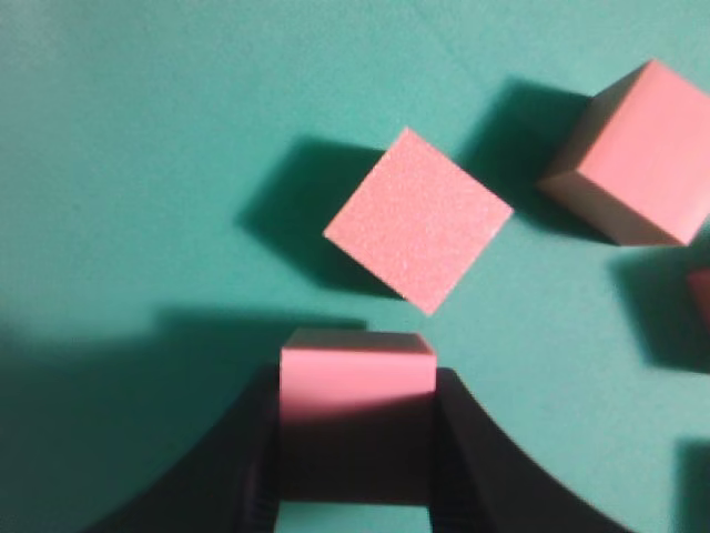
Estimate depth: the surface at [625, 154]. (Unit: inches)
It's about 5 inches away.

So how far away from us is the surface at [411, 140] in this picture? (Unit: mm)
The surface at [411, 140] sits about 127 millimeters away.

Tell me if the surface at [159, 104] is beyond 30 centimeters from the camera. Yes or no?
No

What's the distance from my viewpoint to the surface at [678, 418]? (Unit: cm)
It's 15 centimeters away.

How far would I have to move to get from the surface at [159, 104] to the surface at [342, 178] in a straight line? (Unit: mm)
Roughly 56 millimeters in a straight line.

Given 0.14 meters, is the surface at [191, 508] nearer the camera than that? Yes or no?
Yes

